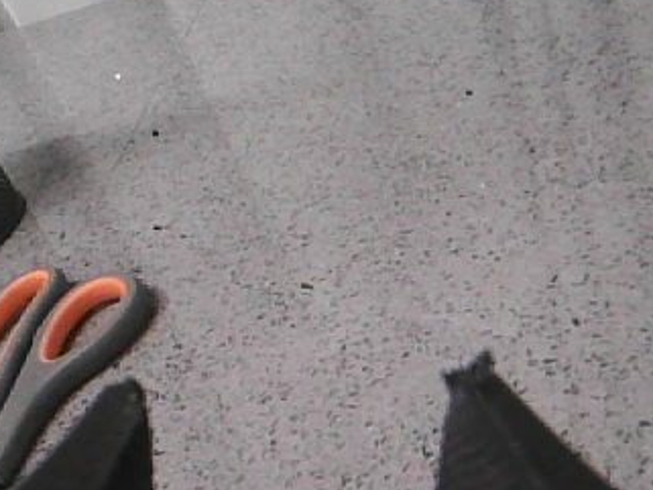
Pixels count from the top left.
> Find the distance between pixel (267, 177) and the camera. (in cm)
43.3 cm
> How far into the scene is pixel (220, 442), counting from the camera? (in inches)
12.5 in
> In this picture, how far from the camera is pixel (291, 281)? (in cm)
36.8 cm
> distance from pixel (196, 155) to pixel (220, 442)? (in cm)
18.7 cm
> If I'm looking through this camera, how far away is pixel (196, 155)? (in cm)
46.9 cm
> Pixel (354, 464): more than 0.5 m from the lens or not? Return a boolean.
False
